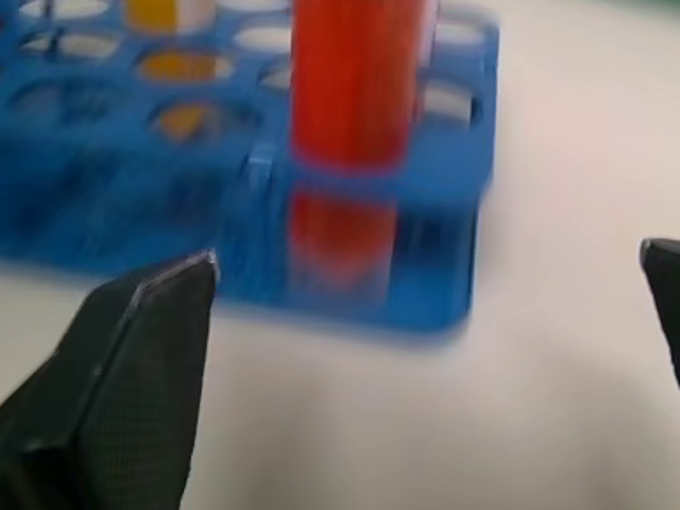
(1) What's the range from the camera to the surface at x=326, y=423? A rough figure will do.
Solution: 0.15 m.
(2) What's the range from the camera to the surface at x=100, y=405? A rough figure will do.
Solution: 0.07 m.
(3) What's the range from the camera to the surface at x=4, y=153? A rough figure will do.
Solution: 0.18 m.
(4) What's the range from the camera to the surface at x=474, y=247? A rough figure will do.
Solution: 0.20 m.
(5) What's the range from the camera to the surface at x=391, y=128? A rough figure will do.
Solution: 0.16 m.
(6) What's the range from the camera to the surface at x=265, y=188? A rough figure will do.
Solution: 0.16 m.
